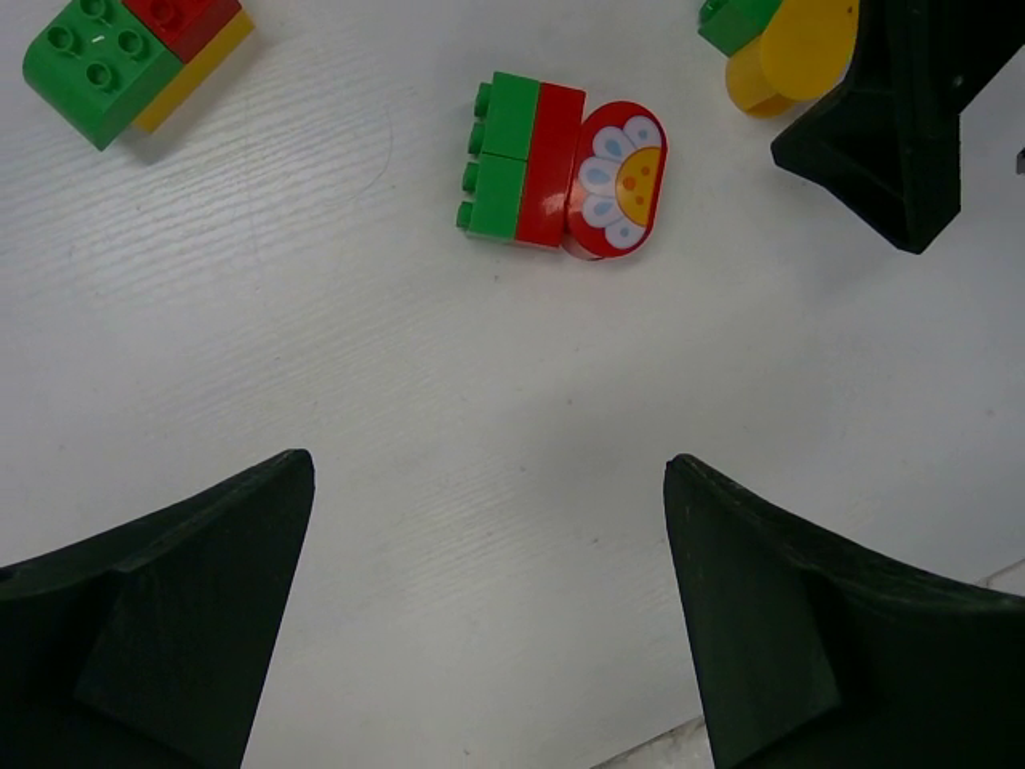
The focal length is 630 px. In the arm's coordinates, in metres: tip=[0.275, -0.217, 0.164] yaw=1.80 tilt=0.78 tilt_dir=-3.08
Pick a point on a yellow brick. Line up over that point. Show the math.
Yellow brick: at (236, 31)
Going straight down, the gripper lands at: (442, 395)
Error right in the picture ~ -0.083 m
Error up in the picture ~ 0.150 m
Picture right, in the arm's axes = (cos(yaw), sin(yaw)) = (cos(1.80), sin(1.80)) = (-0.227, 0.974)
Picture up, in the arm's axes = (-sin(yaw), cos(yaw)) = (-0.974, -0.227)
Move = error right * picture right + error up * picture up = -0.083 * (-0.227, 0.974) + 0.150 * (-0.974, -0.227) = (-0.127, -0.115) m
Goal = tip + move = (0.275, -0.217) + (-0.127, -0.115) = (0.148, -0.332) m
Distance to move = sqrt((-0.127)**2 + (-0.115)**2) = 0.171 m
Lined up already (within 0.02 m)? 0.171 >= 0.02, so no
